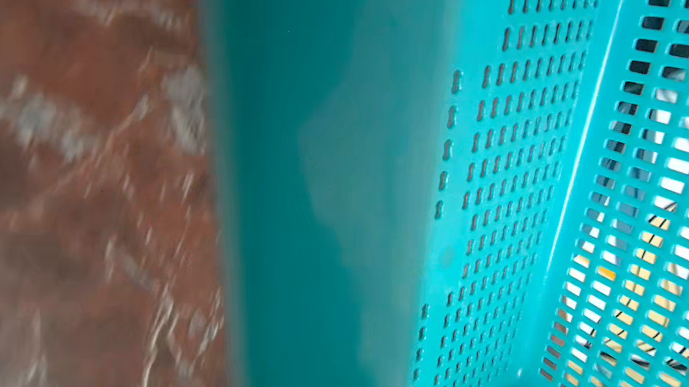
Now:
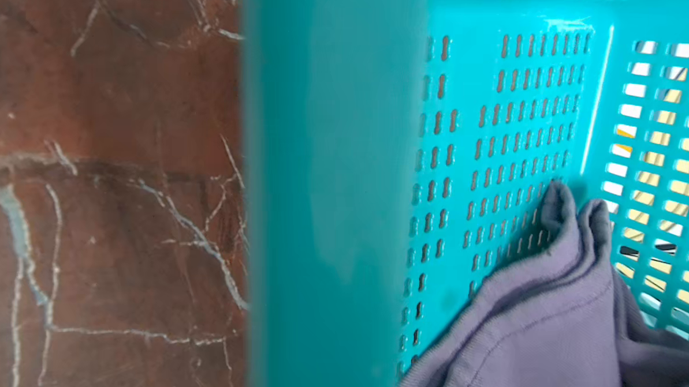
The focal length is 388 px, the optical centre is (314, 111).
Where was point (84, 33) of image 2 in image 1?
out of view
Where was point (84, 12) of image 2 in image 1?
out of view
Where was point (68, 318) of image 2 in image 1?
out of view
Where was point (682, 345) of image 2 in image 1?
out of view
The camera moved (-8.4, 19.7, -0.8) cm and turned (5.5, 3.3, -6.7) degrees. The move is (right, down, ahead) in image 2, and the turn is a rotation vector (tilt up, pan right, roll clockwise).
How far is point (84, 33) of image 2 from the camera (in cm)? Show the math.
In image 1: out of view, so can't triangulate
Depth by eye: about 12.0 cm
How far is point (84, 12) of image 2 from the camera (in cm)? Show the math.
In image 1: out of view, so can't triangulate
Depth by eye: about 11.9 cm
